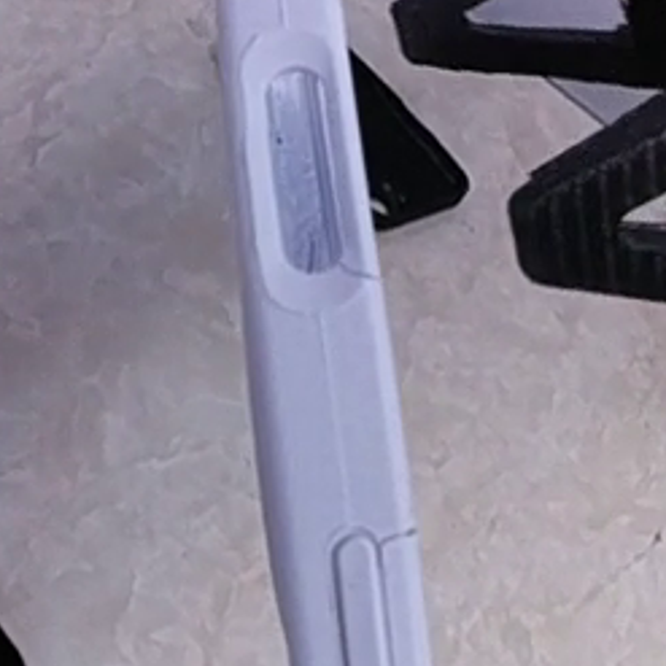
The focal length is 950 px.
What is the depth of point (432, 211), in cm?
49.1
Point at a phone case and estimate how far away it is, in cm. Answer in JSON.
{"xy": [319, 359], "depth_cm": 7.7}
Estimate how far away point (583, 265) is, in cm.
14.0
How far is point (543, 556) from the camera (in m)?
0.403
